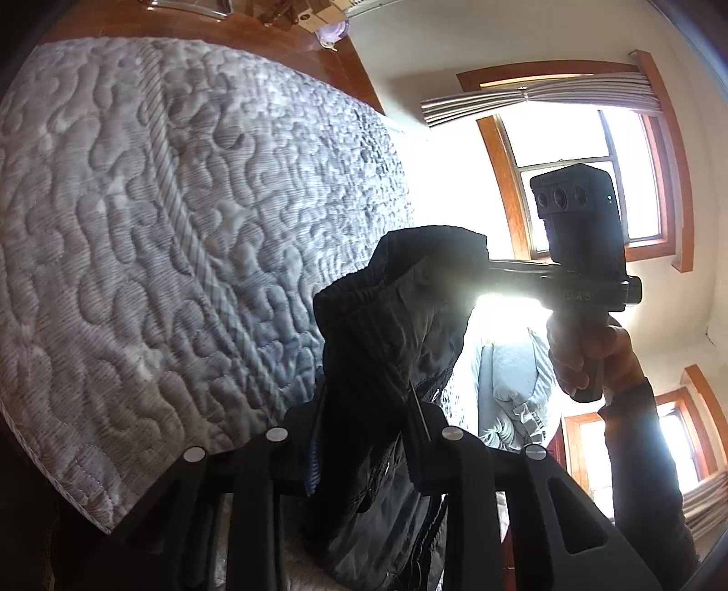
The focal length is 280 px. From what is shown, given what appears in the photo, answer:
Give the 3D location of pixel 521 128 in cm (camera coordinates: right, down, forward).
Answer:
(120.8, -137.5, 153.8)

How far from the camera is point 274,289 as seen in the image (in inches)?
7.67

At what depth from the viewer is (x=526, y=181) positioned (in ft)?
5.685

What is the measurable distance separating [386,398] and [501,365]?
4.832 feet

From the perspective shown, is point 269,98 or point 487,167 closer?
point 269,98

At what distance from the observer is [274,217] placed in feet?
0.653

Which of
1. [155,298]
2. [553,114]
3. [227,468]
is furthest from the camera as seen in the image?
[553,114]

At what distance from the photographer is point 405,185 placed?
62.8cm

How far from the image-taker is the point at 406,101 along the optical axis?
1657 millimetres

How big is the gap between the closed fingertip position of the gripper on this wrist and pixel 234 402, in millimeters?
85

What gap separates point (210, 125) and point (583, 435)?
2.669m

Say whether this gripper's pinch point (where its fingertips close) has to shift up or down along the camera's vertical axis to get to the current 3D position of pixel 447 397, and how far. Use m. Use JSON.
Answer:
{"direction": "down", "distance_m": 0.218}

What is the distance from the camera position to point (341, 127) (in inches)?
14.08

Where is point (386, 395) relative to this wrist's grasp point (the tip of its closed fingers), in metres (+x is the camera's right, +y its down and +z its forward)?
(0.009, -0.003, -0.032)

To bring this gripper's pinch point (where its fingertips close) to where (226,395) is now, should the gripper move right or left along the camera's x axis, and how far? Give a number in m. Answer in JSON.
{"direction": "left", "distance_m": 0.083}

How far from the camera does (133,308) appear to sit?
0.354ft

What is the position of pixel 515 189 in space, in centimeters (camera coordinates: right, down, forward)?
(113.5, -89.1, 171.9)

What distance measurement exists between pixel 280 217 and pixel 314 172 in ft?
0.310

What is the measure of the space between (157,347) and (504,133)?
2.306m

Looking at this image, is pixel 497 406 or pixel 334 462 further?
pixel 497 406

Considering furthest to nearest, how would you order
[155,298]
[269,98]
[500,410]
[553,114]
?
[553,114], [500,410], [269,98], [155,298]

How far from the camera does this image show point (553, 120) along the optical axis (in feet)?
4.535

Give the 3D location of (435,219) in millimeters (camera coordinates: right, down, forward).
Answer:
(257, -320, 939)

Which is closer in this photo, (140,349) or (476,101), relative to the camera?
(140,349)

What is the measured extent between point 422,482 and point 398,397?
0.037 meters

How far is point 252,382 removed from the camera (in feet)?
0.550

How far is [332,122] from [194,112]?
252 millimetres
